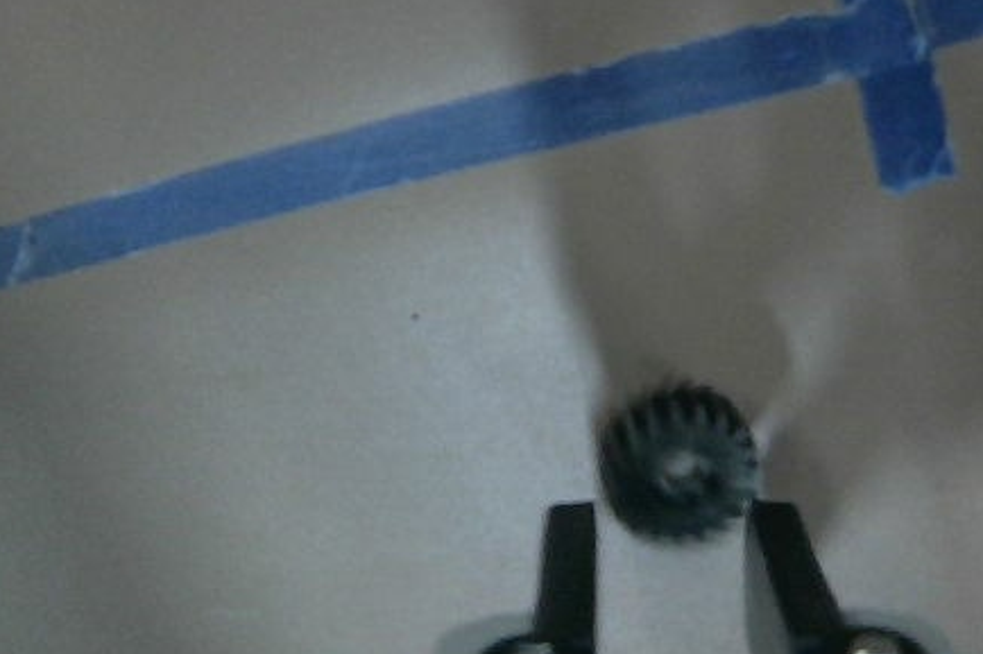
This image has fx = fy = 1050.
What's the spacing between the jaw tips and the small black bearing gear located at 676,467?
Answer: 0.8 inches
